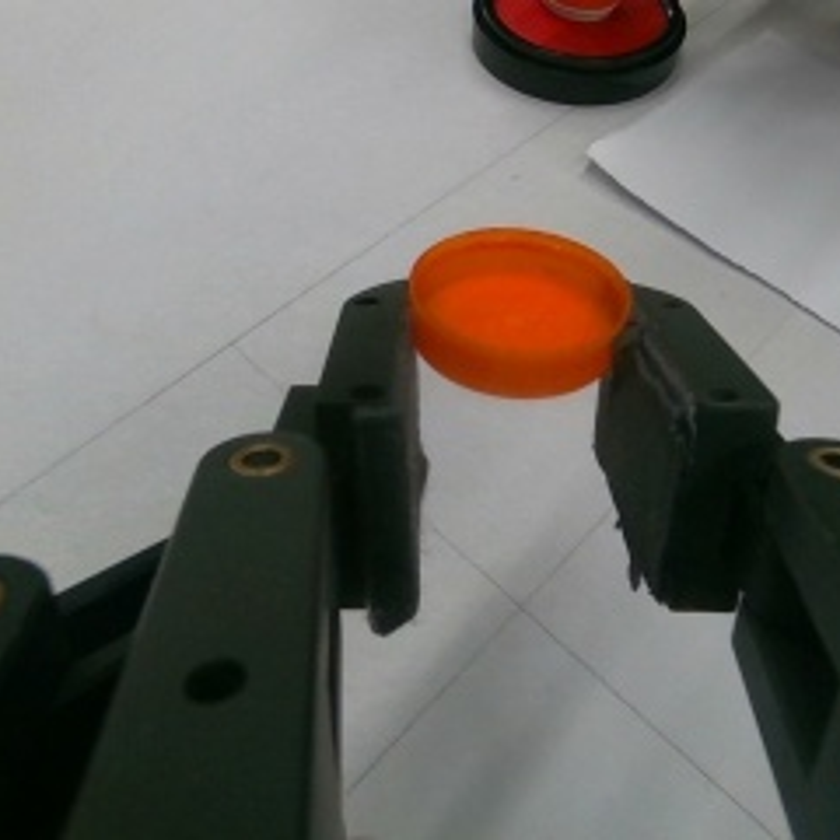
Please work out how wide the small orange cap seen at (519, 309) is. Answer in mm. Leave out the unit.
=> 31
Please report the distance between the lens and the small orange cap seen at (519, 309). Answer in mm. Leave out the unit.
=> 110
